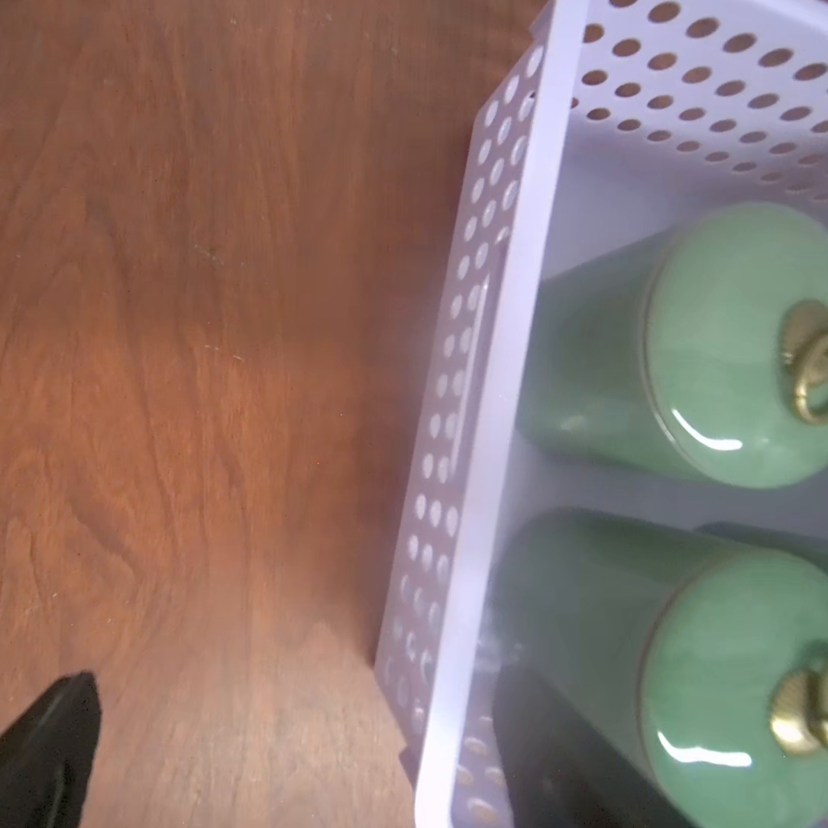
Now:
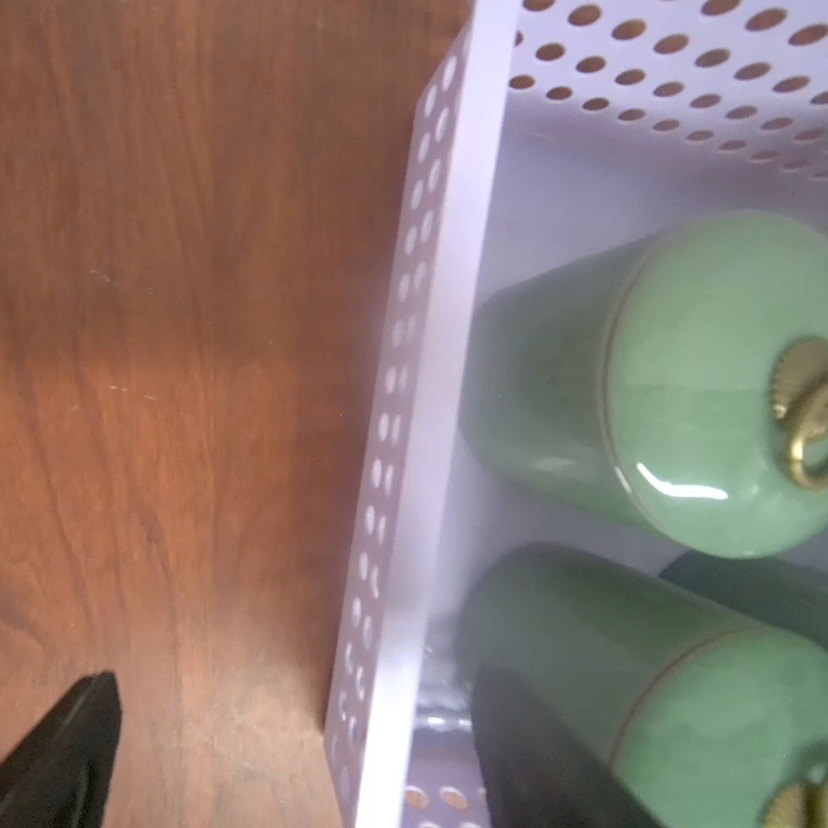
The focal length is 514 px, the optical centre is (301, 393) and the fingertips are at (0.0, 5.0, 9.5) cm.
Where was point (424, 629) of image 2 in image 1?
[490, 553]
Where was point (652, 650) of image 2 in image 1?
[672, 573]
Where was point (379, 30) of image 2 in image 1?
[444, 56]
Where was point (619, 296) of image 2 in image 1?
[655, 268]
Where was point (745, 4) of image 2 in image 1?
[758, 44]
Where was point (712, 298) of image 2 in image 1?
[735, 267]
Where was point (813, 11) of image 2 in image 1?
[814, 53]
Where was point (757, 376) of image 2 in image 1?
[768, 333]
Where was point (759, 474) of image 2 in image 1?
[772, 411]
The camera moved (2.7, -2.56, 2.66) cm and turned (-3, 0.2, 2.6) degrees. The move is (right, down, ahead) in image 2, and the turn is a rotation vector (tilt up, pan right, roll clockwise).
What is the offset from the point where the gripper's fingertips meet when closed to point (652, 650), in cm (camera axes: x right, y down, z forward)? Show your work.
Match in image 1: (672, 573)
Lens distortion: small
Corrected for the turn = (672, 573) rotated by (3, -0.2, -2.6) degrees = (670, 526)
Parallax in y = 526 − 650 = -124 px
Pixels from centre = 526 − 393 = 133 px
Depth = (focal length × move down − pixels from centre × move ahead) ÷ parallax = (514 × (-2.56) − 133 × 2.66) ÷ (-124) = (-1315.84 − 353.78) ÷ (-124) = -1669.62 ÷ (-124) = 13.5 cm
Right of the camera ≈ 9.3 cm
Down from the camera ≈ 6.3 cm
From the fingertips = (right, down, depth) − fingertips = (9.3, 6.3, 13.5) − (0.0, 5.0, 9.5) = (9.3, 1.3, 4.0) cm
Between the fingers? no
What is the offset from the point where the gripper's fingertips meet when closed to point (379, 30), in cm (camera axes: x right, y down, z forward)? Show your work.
Match in image 1: (444, 56)
Lens distortion: small
Corrected for the turn = (444, 56) rotated by (3, -0.2, -2.6) degrees = (431, 10)
Parallax in x = 431 − 379 = 52 px
Pixels from centre = 431 − 301 = 130 px
Depth = (focal length × move right − pixels from centre × move ahead) ÷ parallax = (514 × 2.7 − 130 × 2.66) ÷ 52 = (1387.8 − 345.8) ÷ 52 = 1042 ÷ 52 = 20.0 cm
Right of the camera ≈ 3.0 cm
Down from the camera ≈ -13.3 cm
From the fingertips = (right, down, depth) − fingertips = (3.0, -13.3, 20.0) − (0.0, 5.0, 9.5) = (3.0, -18.3, 10.5) cm
Between the fingers? no
